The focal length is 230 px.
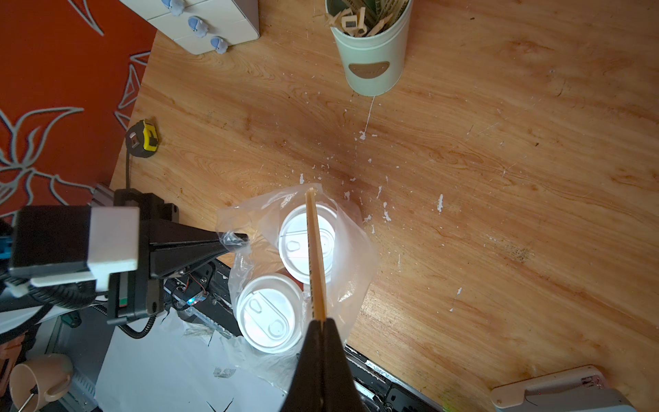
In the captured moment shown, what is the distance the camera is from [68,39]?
0.473 m

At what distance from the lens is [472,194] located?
0.383m

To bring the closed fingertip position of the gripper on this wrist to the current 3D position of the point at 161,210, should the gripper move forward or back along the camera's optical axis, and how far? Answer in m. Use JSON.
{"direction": "forward", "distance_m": 0.119}

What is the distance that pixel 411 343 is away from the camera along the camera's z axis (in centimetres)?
40.7

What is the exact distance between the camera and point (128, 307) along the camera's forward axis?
0.175 m

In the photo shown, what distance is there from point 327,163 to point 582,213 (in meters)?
0.403

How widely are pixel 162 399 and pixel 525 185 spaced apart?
0.868 metres

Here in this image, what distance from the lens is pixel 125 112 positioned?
0.611 meters

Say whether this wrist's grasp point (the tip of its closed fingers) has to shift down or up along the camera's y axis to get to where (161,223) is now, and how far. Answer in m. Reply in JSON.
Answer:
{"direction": "up", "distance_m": 0.032}

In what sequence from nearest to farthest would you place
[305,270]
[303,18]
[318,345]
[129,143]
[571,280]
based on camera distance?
[318,345] → [305,270] → [571,280] → [303,18] → [129,143]

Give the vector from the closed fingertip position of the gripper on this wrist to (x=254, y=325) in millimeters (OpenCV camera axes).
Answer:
(-83, 89, 183)

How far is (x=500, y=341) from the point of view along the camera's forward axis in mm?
371

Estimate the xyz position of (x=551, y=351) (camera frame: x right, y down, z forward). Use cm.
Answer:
(35.0, 21.5, 35.3)

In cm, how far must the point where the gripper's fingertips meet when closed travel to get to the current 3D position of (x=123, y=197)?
20.8

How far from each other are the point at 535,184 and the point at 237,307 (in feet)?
1.534

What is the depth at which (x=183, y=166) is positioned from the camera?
54.1 centimetres

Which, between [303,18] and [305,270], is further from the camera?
[303,18]

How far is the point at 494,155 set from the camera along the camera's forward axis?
0.375m

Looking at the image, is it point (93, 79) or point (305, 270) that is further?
point (93, 79)

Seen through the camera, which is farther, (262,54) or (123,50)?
(123,50)

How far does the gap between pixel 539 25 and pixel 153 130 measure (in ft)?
2.541

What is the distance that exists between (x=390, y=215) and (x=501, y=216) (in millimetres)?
172

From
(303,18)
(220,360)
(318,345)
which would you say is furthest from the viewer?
(220,360)

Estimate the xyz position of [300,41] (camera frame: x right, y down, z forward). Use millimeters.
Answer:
(-44, -300, 464)

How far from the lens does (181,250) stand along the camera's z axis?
0.202m

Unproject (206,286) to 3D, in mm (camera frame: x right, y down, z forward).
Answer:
(-260, 178, 514)

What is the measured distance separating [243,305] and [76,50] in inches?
24.83
